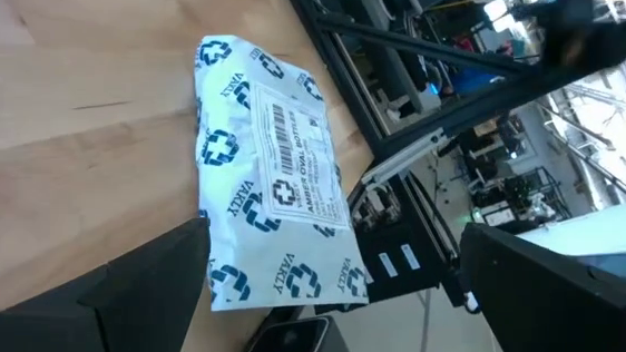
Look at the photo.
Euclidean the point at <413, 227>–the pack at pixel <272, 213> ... 0.43m
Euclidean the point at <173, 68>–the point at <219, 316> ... 0.18m
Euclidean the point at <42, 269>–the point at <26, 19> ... 0.13m
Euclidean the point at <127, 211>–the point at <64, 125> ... 0.05m
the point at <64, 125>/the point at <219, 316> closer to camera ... The point at <64, 125>
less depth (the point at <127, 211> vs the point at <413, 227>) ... The point at <127, 211>
